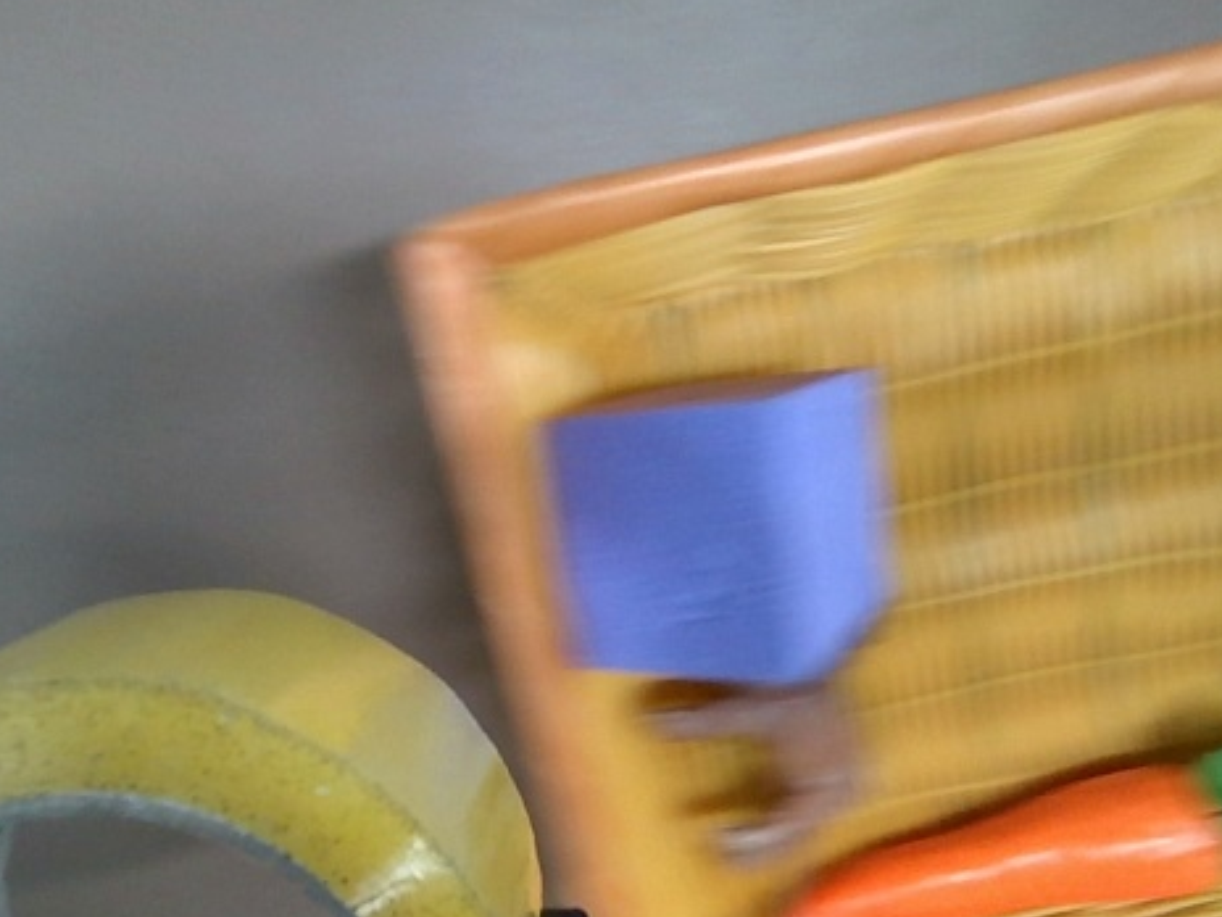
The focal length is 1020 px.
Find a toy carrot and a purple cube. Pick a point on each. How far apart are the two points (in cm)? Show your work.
Toy carrot: at (1041, 849), depth ≈ 32.7 cm
Purple cube: at (722, 523), depth ≈ 22.0 cm
Offset in the image plane ≈ 15.7 cm
Depth offset = 32.7 − 22.0 = 10.7 cm
Distance = √(offset in the image plane² + depth offset²) = √(15.7² + 10.7²) = 19.0 cm
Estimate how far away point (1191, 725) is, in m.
0.343
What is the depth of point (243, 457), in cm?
28.8
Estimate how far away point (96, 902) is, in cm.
33.0
